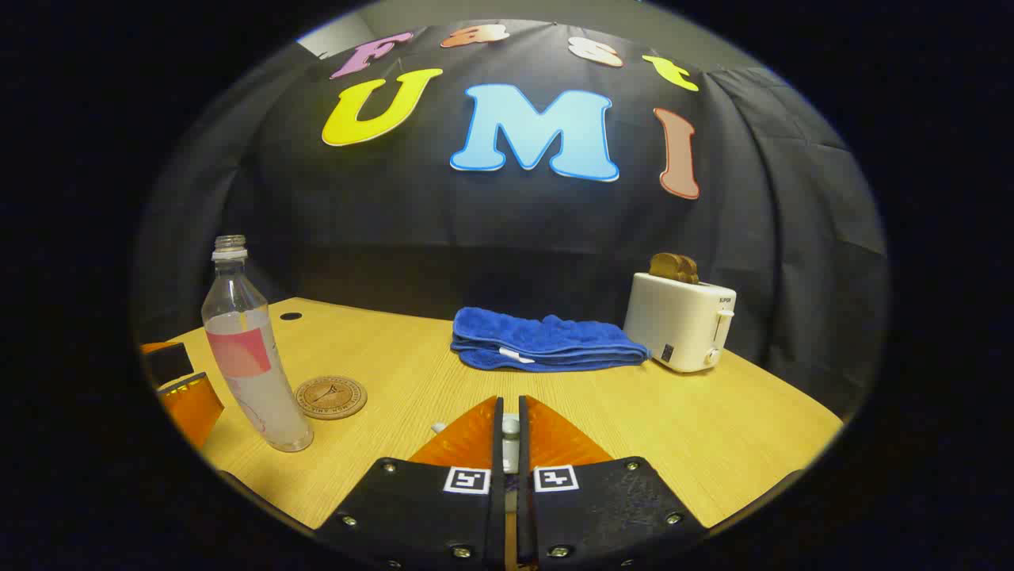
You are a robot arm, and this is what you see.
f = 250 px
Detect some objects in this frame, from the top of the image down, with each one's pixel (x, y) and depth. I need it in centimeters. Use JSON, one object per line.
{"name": "blue letter M", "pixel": [578, 116], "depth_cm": 47.8}
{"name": "white toaster", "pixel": [684, 327], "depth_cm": 33.5}
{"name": "blue towel", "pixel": [483, 339], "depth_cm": 40.6}
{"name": "round wooden coaster", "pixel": [325, 397], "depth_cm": 20.2}

